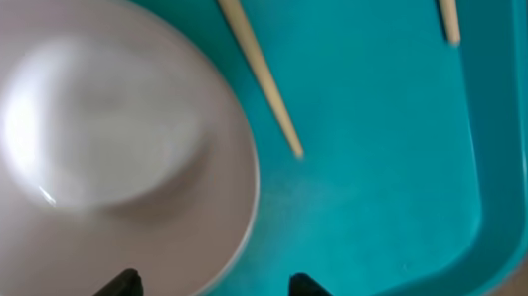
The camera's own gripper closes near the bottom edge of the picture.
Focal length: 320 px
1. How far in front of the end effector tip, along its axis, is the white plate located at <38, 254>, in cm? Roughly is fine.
Ignoring sideways offset, the white plate located at <38, 254> is ahead of the fingertips along the approach axis by 3 centimetres.
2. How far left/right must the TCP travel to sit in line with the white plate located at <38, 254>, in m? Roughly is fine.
Seen from the wrist camera, the white plate located at <38, 254> is offset from the fingertips by 0.07 metres to the left.
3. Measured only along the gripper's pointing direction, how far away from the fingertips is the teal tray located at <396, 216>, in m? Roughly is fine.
Looking down the gripper's axis, the fingertips are behind the teal tray located at <396, 216> by 0.07 metres.
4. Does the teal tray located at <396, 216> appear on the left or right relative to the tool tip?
In this image, the teal tray located at <396, 216> sits on the gripper's right.
